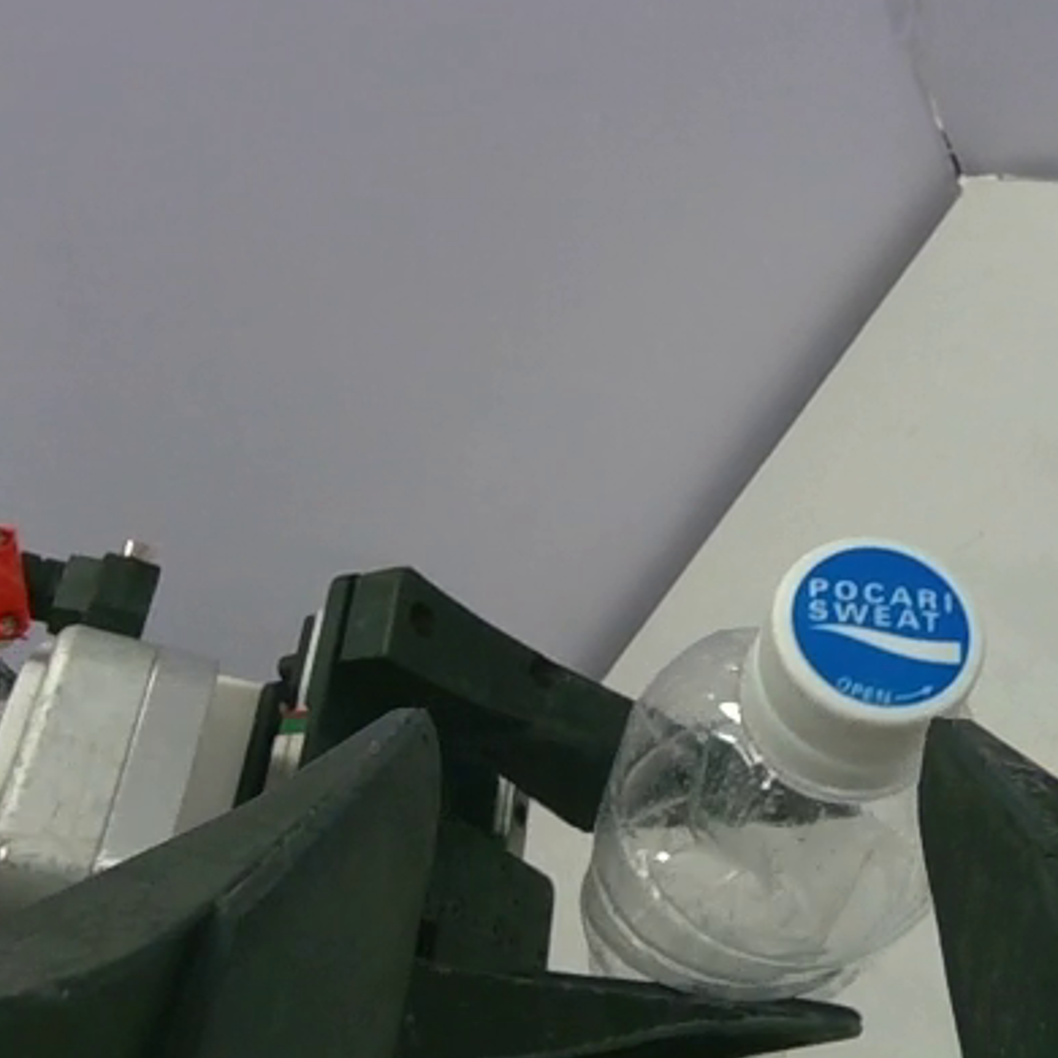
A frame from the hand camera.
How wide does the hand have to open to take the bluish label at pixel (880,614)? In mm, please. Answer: It measures about 24 mm.
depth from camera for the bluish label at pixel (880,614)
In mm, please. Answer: Close to 157 mm.
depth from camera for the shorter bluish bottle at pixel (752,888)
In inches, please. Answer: It's about 8.0 in away.
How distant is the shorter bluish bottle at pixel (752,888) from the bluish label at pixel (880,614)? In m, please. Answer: Around 0.068 m, point to point.
